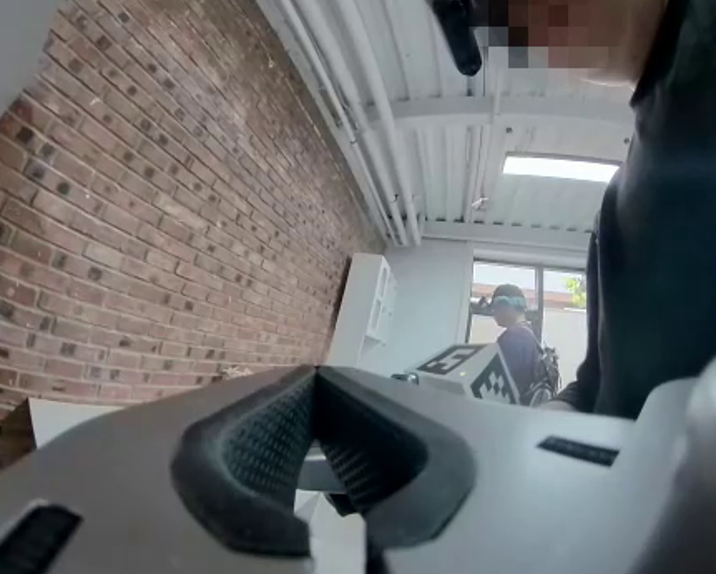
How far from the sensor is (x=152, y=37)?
0.353 meters

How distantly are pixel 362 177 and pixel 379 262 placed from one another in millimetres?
726

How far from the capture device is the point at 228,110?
71.9cm

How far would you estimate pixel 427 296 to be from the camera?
286.6cm

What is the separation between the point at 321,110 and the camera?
52.44 inches

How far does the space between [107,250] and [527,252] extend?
344.4 cm

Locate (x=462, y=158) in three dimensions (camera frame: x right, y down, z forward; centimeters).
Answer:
(91.9, -104.5, 191.1)

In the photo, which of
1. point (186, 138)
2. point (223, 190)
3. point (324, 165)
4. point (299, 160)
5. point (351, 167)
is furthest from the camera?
point (351, 167)

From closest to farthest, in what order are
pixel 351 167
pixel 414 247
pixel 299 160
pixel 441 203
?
pixel 299 160, pixel 351 167, pixel 441 203, pixel 414 247

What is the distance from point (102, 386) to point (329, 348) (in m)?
1.622

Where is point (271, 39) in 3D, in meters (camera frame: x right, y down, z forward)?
(-0.376, -1.187, 0.803)

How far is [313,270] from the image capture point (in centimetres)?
157.5

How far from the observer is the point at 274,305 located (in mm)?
1247

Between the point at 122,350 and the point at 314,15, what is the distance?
1.561m

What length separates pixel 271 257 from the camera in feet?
3.782

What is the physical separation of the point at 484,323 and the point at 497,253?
0.813 m

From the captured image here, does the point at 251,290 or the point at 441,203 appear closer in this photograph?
the point at 251,290

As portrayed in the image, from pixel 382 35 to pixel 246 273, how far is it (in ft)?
4.997

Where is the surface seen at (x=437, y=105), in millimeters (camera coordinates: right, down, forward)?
(568, -1159, 1379)

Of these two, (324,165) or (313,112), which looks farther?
(324,165)

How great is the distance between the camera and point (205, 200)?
2.417 ft

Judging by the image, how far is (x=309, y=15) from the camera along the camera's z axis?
2.411ft

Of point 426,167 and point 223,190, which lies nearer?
point 223,190
